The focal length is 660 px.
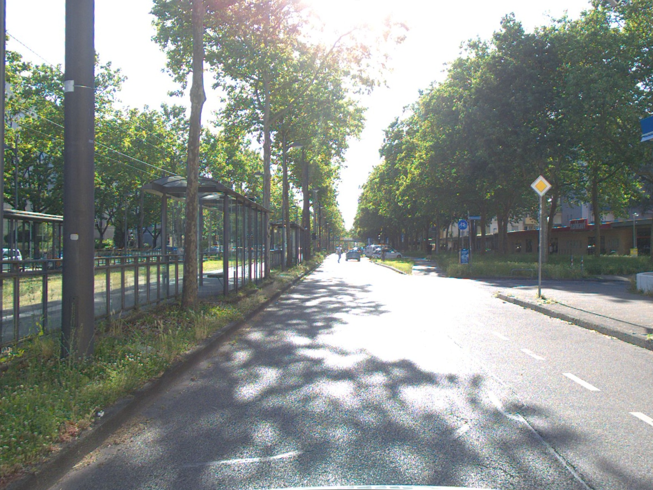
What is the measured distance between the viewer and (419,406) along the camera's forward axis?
21.2 ft

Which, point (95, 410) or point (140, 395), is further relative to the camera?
point (140, 395)

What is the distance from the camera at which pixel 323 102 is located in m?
33.2

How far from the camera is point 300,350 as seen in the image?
32.8 feet

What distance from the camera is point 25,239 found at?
32146 millimetres

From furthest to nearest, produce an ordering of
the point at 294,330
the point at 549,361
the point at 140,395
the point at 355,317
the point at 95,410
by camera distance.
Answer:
the point at 355,317 → the point at 294,330 → the point at 549,361 → the point at 140,395 → the point at 95,410

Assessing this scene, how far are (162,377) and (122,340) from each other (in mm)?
2218

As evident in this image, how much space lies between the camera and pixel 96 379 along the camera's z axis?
6.52 metres

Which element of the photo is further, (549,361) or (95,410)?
(549,361)

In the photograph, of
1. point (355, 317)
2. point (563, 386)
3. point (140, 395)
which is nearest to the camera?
point (140, 395)

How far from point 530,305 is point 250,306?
7.28 meters

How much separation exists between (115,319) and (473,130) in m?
34.9

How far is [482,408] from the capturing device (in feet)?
21.0

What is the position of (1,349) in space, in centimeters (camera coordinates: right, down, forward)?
(-332, 102, 691)

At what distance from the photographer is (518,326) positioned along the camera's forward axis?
42.6 feet

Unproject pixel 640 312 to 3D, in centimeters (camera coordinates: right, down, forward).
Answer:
(677, 139, 1393)

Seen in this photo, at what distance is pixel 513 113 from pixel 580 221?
44112mm

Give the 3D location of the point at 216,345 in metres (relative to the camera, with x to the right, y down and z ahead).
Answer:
(-1.62, 1.41, 9.81)

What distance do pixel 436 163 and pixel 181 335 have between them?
42767 millimetres

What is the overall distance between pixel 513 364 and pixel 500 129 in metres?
31.9

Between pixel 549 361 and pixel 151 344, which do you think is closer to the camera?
pixel 151 344

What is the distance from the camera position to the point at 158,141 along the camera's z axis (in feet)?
169

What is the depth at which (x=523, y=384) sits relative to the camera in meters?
7.47
